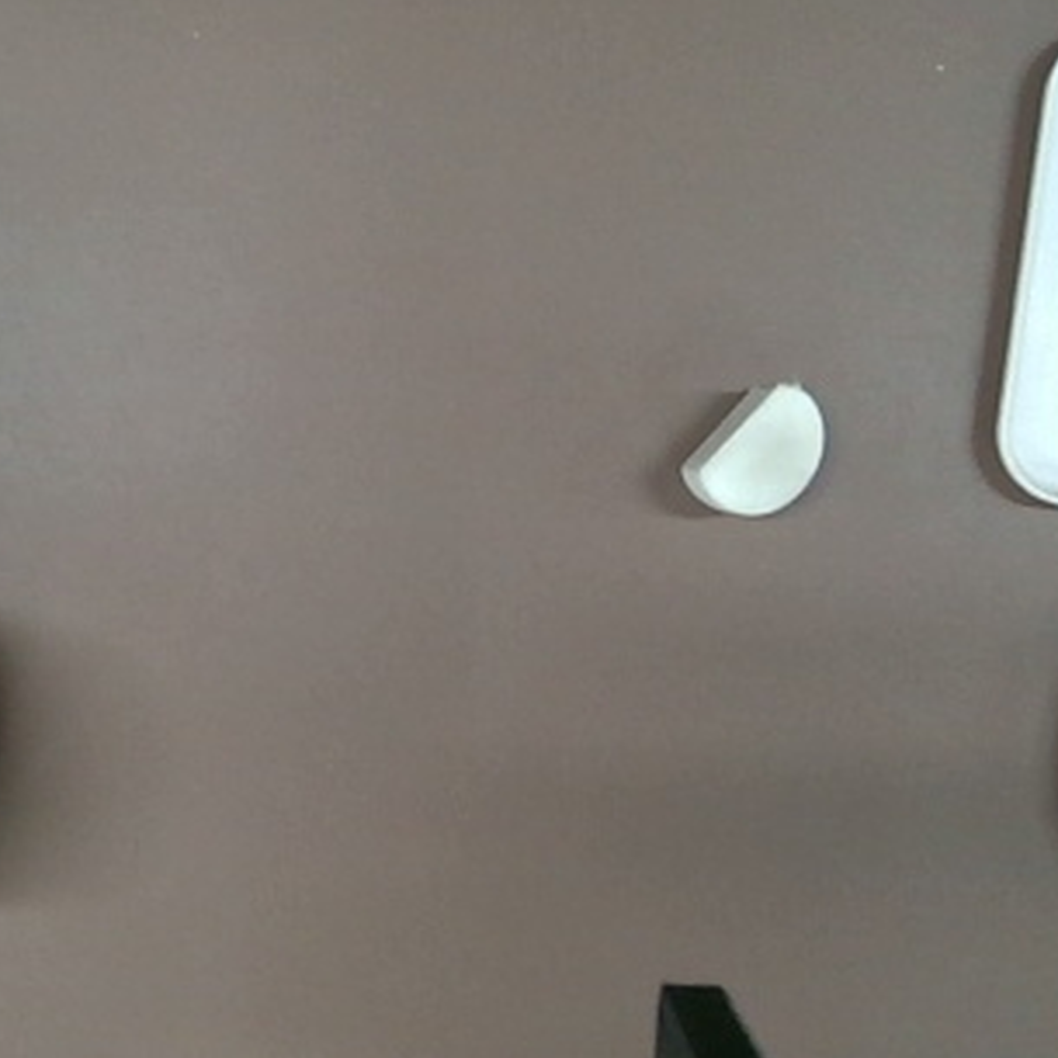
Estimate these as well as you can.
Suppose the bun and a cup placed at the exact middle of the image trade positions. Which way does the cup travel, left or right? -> right
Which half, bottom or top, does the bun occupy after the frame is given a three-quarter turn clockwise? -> top
